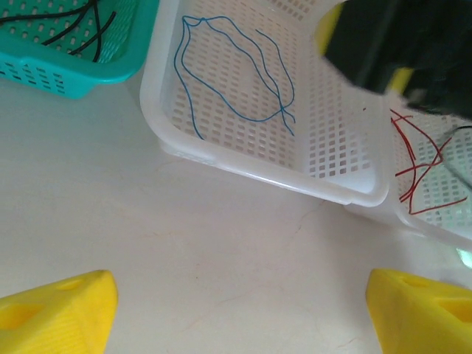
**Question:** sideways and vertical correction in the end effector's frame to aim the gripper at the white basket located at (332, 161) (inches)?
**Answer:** The sideways and vertical offset from the gripper's axis to the white basket located at (332, 161) is 4.5 inches to the right and 2.7 inches down.

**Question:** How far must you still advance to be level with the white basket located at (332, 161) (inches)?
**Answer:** The remaining forward travel before the fingers are even with the white basket located at (332, 161) is 10.4 inches.

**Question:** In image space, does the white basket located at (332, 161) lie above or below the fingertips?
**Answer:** The white basket located at (332, 161) appears above the fingertips in the picture.

